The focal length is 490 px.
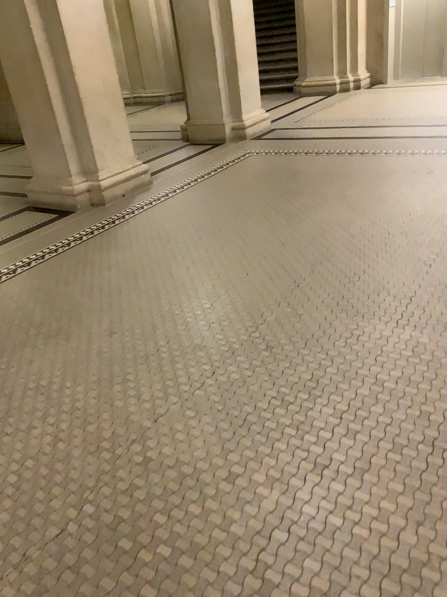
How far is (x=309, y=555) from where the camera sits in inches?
53.9

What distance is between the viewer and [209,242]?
11.7ft

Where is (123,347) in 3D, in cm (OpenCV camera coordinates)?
(-49, 28, 245)

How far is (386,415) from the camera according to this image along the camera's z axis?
1805 mm

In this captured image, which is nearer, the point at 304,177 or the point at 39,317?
the point at 39,317

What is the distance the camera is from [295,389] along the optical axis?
6.57 ft

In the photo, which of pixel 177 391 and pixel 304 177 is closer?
pixel 177 391

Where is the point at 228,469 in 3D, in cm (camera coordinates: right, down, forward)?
(2, 60, 168)

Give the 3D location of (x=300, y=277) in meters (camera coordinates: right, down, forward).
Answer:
(0.46, -0.08, 2.89)

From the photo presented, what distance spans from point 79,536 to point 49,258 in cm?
256

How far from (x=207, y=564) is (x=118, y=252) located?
2.60m

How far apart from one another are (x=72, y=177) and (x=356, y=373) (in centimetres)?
365

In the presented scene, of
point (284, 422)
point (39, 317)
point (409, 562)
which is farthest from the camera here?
point (39, 317)

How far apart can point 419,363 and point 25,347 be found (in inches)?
75.9

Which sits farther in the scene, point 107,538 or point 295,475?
point 295,475

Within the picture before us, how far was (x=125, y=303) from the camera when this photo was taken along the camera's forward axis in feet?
9.46

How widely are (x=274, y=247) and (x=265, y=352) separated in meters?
1.23

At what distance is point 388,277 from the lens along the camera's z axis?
2729mm

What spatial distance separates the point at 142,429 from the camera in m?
1.91

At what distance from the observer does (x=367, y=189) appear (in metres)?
4.20

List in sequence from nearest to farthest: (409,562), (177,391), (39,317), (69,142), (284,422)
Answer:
(409,562) → (284,422) → (177,391) → (39,317) → (69,142)

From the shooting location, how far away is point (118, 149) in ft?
16.1

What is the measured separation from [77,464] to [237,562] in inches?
28.1
